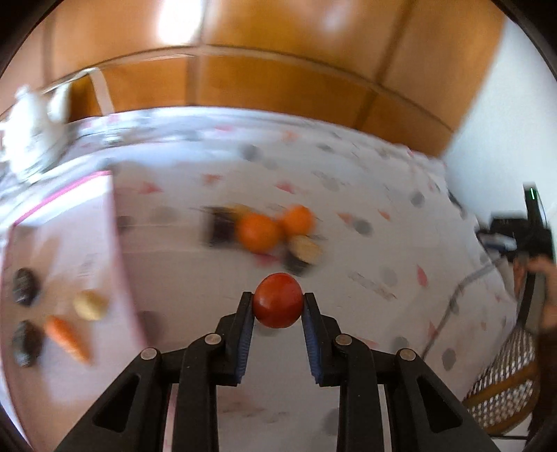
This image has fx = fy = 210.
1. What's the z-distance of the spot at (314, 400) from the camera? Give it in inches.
5in.
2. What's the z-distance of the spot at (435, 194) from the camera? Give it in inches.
16in.
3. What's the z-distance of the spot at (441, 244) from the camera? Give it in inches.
12in.
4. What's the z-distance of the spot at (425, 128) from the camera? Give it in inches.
18in.
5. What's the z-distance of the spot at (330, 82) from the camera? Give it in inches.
14in.
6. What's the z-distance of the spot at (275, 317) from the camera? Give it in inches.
4in.
